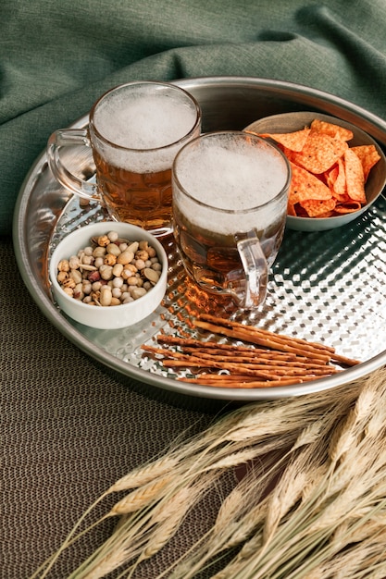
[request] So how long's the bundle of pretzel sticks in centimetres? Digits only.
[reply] 16.1
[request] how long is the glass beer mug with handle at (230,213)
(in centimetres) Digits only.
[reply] 12.7
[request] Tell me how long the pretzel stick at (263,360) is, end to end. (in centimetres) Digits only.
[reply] 11.1
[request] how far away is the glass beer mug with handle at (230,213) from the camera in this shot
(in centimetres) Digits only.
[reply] 76.5
